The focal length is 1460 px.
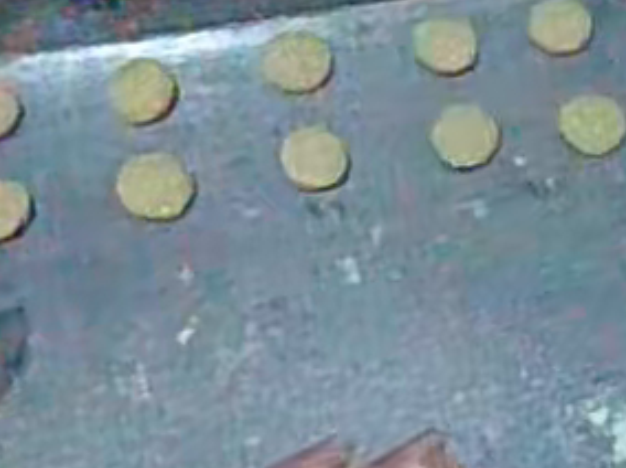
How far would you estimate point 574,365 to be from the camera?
0.670 m

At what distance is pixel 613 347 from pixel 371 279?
0.120 m

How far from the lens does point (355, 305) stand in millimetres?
697

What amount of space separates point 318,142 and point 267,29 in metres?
0.075

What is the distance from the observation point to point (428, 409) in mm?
668

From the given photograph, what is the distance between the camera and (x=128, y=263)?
2.337ft

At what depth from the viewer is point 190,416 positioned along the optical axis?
673mm

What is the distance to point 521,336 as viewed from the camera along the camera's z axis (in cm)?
68.0

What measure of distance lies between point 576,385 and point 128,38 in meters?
0.297

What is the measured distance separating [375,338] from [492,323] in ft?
0.182

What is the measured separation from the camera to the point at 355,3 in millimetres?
782

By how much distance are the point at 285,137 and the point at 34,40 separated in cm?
14.3

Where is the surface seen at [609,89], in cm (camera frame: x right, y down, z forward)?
(15.1, -7.4, 74.3)

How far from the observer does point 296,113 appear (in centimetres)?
74.9

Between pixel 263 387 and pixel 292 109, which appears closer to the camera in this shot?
pixel 263 387

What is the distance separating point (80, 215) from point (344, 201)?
128 mm

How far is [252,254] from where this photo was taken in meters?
0.709

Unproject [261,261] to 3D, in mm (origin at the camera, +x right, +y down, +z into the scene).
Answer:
(-25, 13, 708)

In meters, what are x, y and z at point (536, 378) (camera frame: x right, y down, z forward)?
(0.103, 0.067, 0.669)
